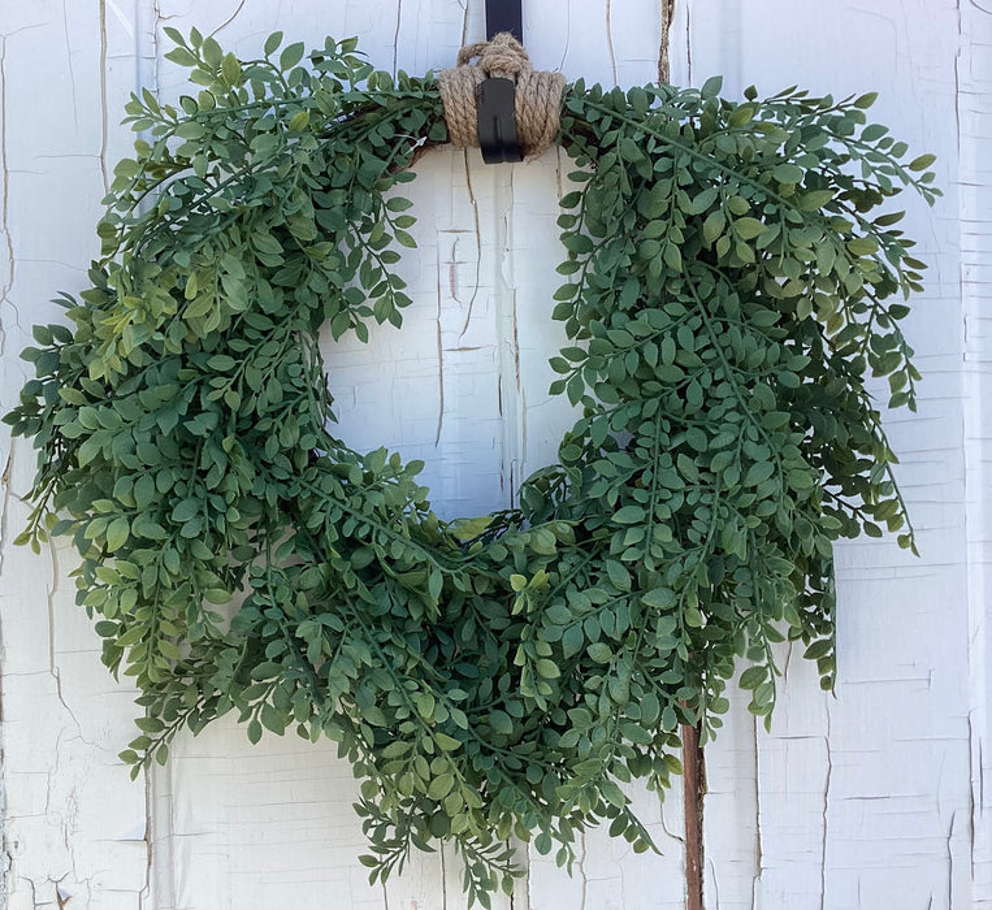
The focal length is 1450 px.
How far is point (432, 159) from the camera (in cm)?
94.4
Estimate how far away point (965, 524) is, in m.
0.947
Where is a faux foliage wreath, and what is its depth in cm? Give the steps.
Position in the image: (592, 538)
Endpoints: (33, 493), (917, 376)
Size in the image = √((917 - 33)² + (493 - 376)²) = 892 px
Actual size ≈ 52.1 cm
Distance from the camera = focal length · actual size / size in the image = 1450 · 52.1 / 892 = 84.7 cm
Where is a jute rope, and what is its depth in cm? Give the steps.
Position in the image: (527, 94)
Endpoints: (441, 70), (558, 117)
Size in the image = √((558 - 441)² + (117 - 70)²) = 126 px
Actual size ≈ 7.5 cm
Distance from the camera = focal length · actual size / size in the image = 1450 · 7.5 / 126 = 86.3 cm
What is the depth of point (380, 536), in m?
0.840
